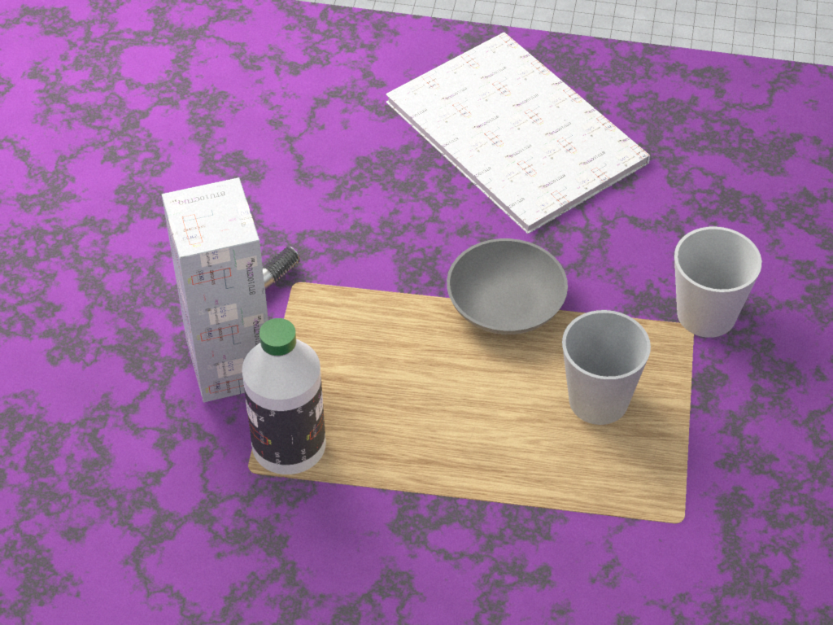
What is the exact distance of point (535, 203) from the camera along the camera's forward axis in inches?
67.09

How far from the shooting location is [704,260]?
1614 mm

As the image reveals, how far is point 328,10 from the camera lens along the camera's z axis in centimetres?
190.7

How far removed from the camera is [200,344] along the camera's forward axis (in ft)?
4.914

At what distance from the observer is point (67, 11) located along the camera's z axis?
1907 mm

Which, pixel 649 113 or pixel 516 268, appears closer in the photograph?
pixel 516 268

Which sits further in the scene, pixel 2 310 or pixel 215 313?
pixel 2 310

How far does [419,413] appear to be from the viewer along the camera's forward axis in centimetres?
155.5

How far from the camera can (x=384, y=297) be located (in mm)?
1641

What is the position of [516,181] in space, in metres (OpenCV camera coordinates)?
(0.101, -0.132, 1.723)

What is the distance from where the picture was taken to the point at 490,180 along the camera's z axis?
1725mm

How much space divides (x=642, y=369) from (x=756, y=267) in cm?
16.5

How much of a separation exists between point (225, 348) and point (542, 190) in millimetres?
391

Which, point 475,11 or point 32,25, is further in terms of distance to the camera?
point 475,11

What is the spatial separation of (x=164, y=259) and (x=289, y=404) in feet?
1.012

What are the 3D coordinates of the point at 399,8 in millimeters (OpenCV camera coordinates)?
(-29, -524, 2940)

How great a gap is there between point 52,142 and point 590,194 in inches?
22.09

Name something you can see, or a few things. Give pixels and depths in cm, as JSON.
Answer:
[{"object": "bottle", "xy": [284, 400], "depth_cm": 142.7}, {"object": "bowl", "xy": [507, 286], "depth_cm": 164.5}]
